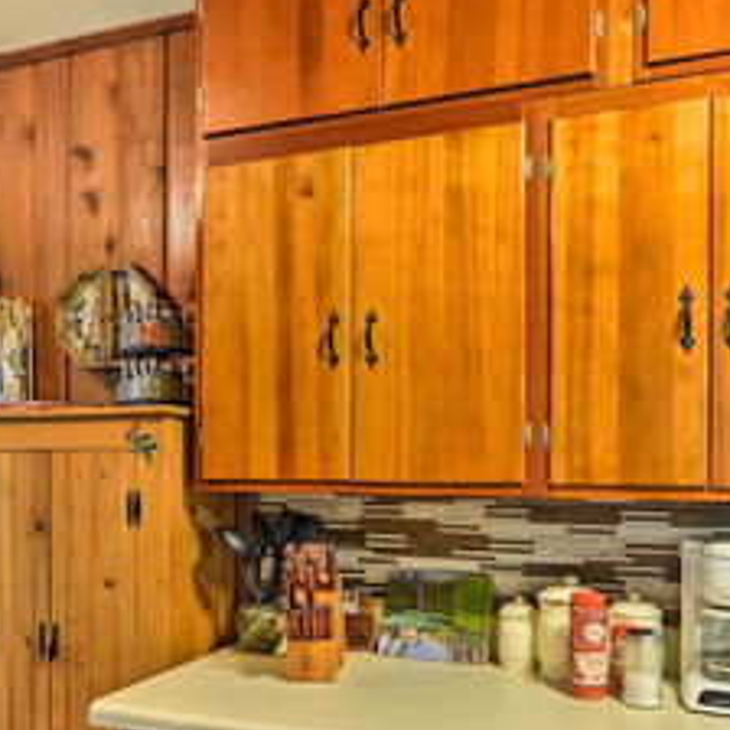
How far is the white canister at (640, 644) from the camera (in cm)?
161.9
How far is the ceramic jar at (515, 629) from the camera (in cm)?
178.9
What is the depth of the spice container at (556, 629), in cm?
173.5
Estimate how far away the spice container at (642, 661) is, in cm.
151.7
